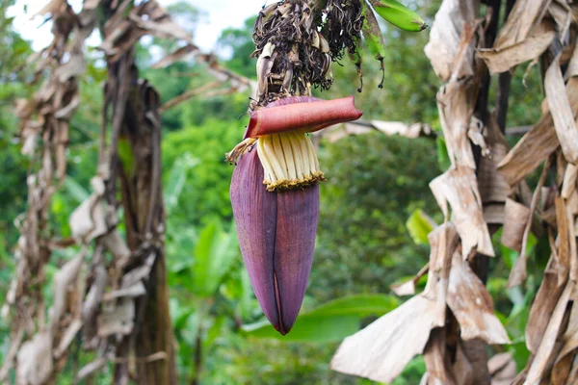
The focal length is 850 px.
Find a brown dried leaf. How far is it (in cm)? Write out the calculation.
Pixel: (387, 342)
Edges: (341, 372), (436, 308)
Size in pixels = sqrt((436 - 341)^2 + (372 - 308)^2) = 115 px
Actual size ≈ 18.3 cm
Distance from the camera = focal length * actual size / size in pixels = 850 * 18.3 / 115 = 135.3 cm
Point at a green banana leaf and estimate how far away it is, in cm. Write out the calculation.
Pixel: (212, 258)
Edges: (201, 296), (220, 222)
Size in pixels = sqrt((220 - 201)^2 + (296 - 222)^2) = 76 px
Actual size ≈ 30.5 cm
Distance from the camera = focal length * actual size / size in pixels = 850 * 30.5 / 76 = 341.1 cm
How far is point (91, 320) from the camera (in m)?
2.19
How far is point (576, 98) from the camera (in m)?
1.37
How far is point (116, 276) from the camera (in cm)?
228.3
